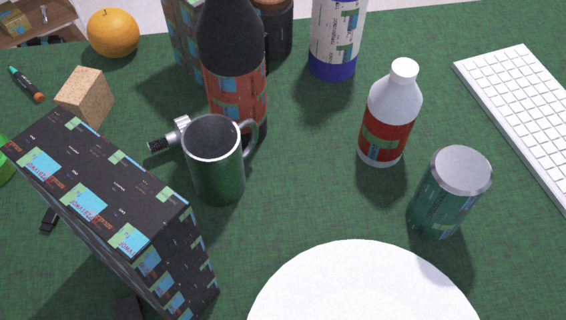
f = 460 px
What depth would a depth sensor at the camera report for the plug @ (49, 220)?
(A) 23 in
(B) 11 in
(C) 45 in

A

What depth does the camera see the marker @ (27, 85) at?
(A) 18 in
(B) 27 in

B

Find the distance between the box @ (118, 212) and the camera.
(A) 9 in
(B) 14 in
(C) 7 in

B

If I'm looking through this camera, how far away is the mug @ (215, 143)?
(A) 23 in
(B) 11 in

A

